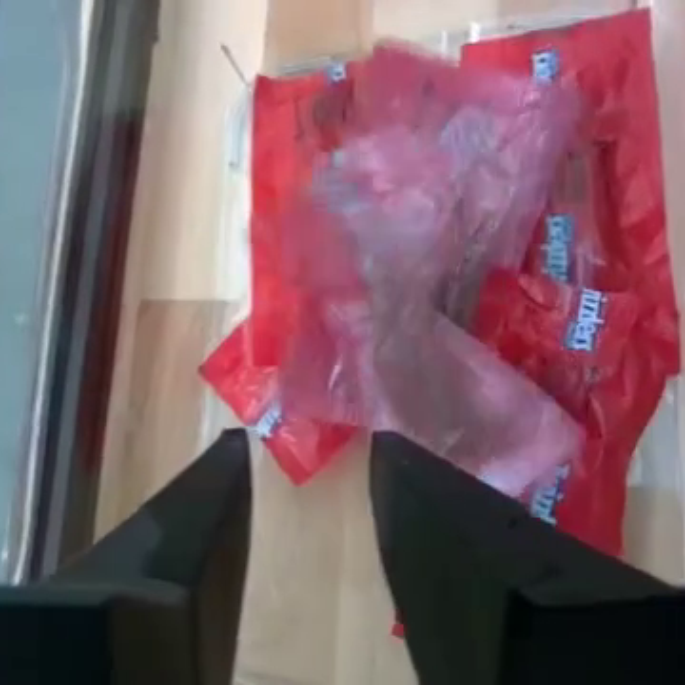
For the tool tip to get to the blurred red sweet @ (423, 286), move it 3.8 cm to the right, 1.1 cm up and 7.9 cm forward.
